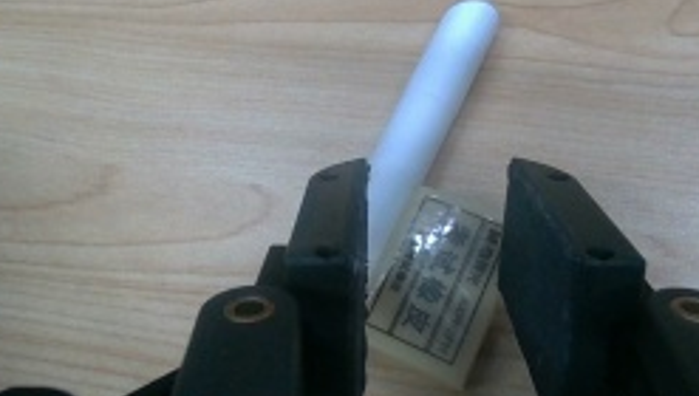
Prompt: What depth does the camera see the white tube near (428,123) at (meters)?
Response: 0.131

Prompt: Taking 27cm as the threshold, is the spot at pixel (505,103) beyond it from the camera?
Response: No

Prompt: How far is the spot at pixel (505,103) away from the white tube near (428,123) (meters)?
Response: 0.020

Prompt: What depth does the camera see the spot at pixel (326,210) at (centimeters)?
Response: 8.5

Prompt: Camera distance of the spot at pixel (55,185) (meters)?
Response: 0.154

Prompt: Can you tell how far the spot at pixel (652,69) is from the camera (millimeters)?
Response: 132

